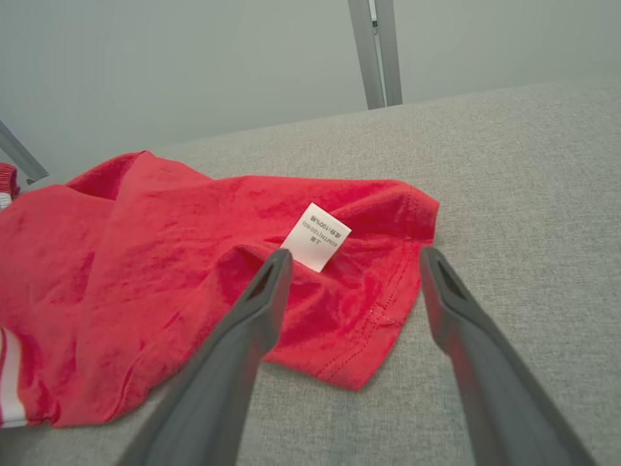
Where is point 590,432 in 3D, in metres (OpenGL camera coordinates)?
(0.107, -0.077, -0.108)

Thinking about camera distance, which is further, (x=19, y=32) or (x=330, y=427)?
(x=19, y=32)

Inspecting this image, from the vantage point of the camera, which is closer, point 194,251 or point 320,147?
point 194,251

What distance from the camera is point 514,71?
558 millimetres

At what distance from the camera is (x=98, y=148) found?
88.5 cm

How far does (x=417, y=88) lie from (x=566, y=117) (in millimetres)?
419

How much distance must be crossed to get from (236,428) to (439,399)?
3.98 inches

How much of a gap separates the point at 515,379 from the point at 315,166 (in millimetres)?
254

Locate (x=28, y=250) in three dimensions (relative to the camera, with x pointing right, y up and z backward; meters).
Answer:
(-0.194, -0.012, -0.234)

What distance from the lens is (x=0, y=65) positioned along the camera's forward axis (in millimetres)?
768

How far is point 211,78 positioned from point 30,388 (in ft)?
2.153

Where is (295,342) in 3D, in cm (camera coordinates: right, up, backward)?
(-0.7, -5.3, -15.6)

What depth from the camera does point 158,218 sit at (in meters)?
0.216

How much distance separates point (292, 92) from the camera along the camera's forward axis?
681 mm

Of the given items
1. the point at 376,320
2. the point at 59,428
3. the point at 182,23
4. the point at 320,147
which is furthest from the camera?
the point at 182,23

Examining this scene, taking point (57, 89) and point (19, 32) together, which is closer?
point (19, 32)

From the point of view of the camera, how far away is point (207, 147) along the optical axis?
418 mm

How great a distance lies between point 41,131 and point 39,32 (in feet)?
0.897

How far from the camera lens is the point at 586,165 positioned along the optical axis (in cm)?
19.9

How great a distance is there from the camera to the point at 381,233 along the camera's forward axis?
0.189m

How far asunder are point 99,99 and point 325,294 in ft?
2.851

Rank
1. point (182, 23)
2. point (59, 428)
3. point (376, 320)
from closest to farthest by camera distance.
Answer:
point (376, 320) → point (59, 428) → point (182, 23)

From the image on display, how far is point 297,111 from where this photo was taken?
27.80 inches
